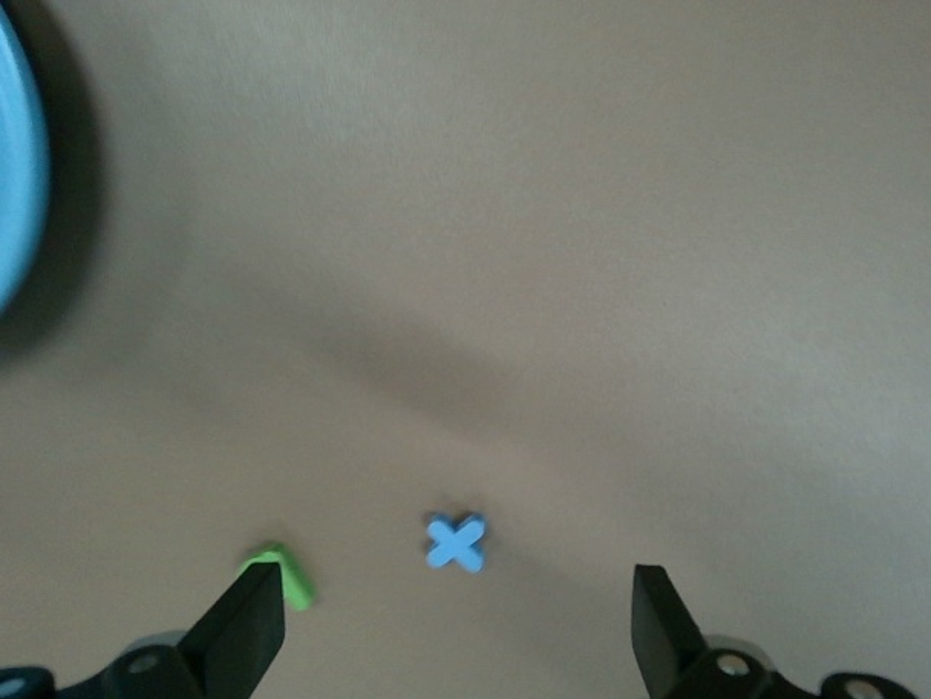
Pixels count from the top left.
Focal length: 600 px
offset to the blue plate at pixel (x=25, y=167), gripper frame - Left: 15.9 centimeters, up: 13.2 centimeters and forward: 5.9 centimeters
